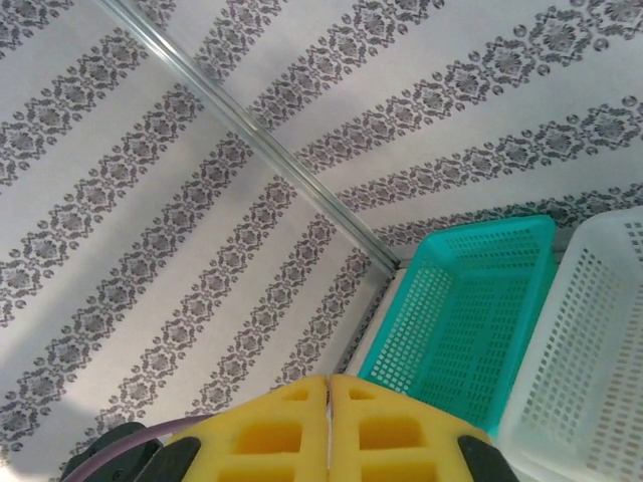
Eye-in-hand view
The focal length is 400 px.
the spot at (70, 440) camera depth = 653 mm
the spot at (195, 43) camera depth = 729 mm
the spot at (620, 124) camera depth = 468 mm
